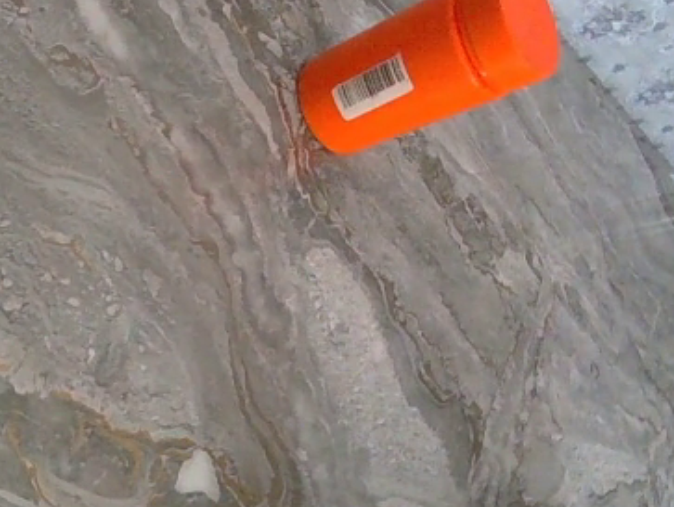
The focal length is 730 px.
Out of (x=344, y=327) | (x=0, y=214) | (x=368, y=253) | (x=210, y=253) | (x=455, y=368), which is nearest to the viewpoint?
(x=0, y=214)

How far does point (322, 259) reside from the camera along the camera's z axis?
0.352 metres

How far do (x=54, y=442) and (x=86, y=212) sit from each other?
0.082 meters

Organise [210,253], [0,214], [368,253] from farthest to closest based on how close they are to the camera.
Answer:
1. [368,253]
2. [210,253]
3. [0,214]

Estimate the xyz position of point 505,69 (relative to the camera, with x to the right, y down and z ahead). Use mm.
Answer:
(67, -73, 303)

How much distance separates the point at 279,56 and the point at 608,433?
37.8 centimetres

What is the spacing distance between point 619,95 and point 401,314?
448mm

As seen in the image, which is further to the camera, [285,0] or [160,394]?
[285,0]

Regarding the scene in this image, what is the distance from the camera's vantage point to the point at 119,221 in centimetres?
26.7

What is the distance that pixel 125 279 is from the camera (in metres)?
0.264

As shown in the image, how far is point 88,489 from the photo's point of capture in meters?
0.235

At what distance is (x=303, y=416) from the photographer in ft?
1.050

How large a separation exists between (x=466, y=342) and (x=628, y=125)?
15.78 inches

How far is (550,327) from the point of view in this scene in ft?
1.702

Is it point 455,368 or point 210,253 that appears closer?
point 210,253

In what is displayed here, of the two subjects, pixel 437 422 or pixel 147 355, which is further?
pixel 437 422

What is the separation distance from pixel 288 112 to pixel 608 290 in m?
0.364

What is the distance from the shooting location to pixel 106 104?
27.4 centimetres

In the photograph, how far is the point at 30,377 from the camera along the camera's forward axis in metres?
0.228

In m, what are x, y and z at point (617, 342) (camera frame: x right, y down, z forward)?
(0.220, 0.071, 0.602)

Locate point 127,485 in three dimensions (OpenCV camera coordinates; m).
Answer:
(-0.074, 0.082, 0.247)

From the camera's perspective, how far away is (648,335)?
659mm

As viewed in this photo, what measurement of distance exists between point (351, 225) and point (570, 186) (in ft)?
0.935
